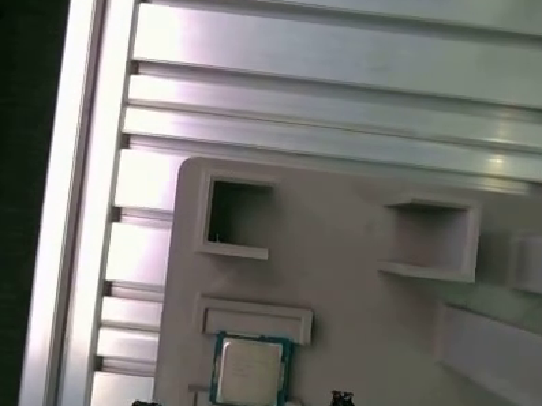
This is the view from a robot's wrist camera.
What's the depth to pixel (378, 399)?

Looks like 284 millimeters.

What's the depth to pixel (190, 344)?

Looks like 275 millimeters.

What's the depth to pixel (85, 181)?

Looks like 282 millimeters.

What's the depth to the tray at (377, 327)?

Looks like 286 millimeters.

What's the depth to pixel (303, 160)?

Looks like 293 millimeters.

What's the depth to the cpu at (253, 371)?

Looks like 264 millimeters.

